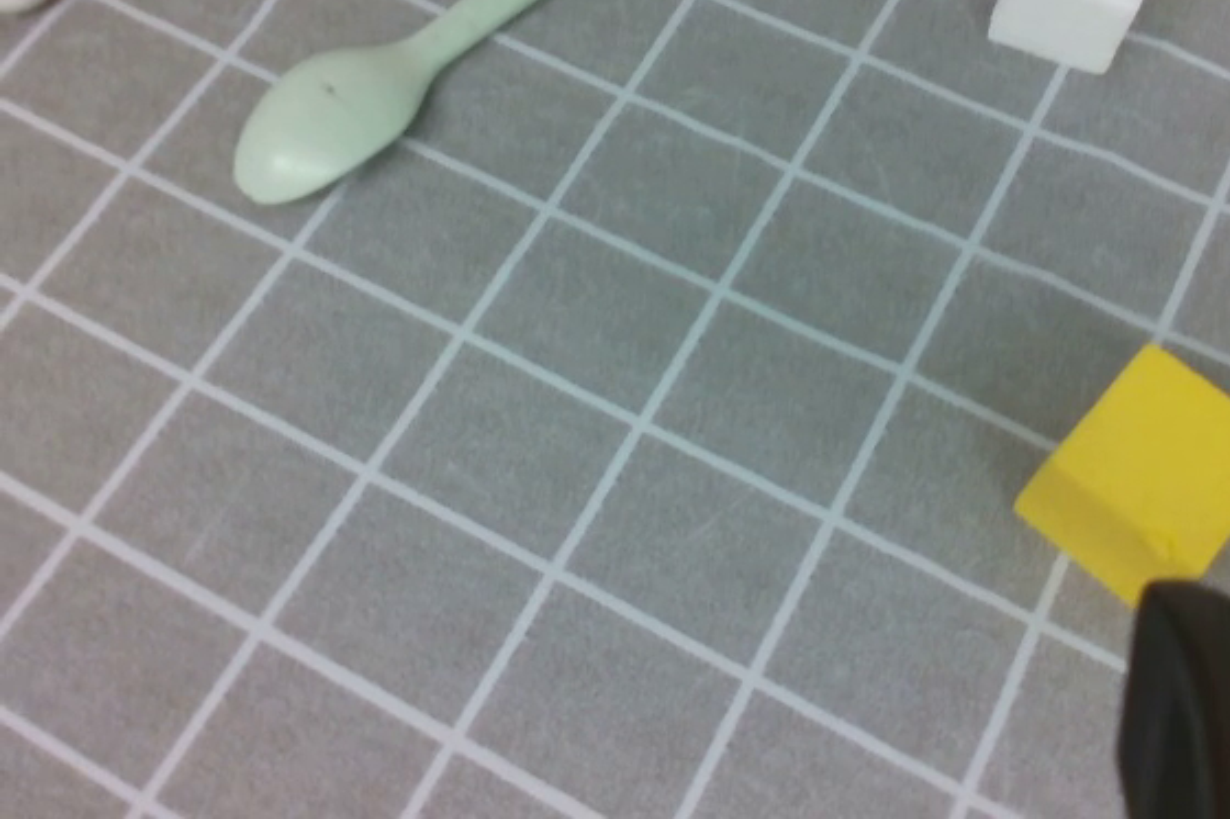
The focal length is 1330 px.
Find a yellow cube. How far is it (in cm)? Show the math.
Position in the image: (1169, 462)
Endpoints: (1083, 568), (1223, 393)
Size in the image = √((1223 - 1083)² + (568 - 393)²) = 224 px
Real size ≈ 4.7 cm
Distance = focal length × real size / size in the image = 1330 × 4.7 / 224 = 27.9 cm
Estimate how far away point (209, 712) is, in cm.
27.4
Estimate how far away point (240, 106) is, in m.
0.337
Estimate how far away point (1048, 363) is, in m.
0.308
